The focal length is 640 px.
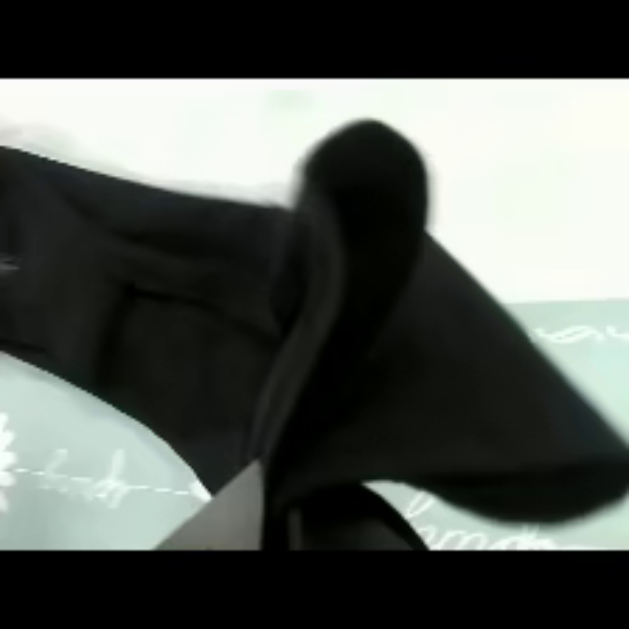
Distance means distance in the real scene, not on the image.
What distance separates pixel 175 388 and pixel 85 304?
0.092m

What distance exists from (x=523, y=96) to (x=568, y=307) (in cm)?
12.2

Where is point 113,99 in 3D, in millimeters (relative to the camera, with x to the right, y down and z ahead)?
(-130, -204, 526)

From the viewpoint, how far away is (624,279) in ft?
1.113

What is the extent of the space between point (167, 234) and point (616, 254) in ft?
0.927

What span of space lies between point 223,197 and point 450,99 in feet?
0.557

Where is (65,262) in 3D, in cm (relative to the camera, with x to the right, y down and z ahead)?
(-15.2, -6.4, 47.2)

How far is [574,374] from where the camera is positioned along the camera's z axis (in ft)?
1.149

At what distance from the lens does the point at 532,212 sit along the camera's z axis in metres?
0.362

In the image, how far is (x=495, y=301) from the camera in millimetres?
369

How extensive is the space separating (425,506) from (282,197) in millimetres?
225

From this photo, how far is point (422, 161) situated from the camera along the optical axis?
15.54 inches

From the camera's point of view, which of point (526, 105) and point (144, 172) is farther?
point (144, 172)

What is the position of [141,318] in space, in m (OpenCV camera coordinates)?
(-0.094, -0.022, 0.460)

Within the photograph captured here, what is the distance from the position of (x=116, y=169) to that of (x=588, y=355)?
0.377 metres

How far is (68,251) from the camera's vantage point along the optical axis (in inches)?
18.62

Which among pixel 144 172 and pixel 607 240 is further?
pixel 144 172

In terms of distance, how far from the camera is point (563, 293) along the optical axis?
355 mm

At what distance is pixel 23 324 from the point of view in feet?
1.556

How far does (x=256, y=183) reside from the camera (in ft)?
1.491

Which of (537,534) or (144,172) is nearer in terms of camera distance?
(537,534)
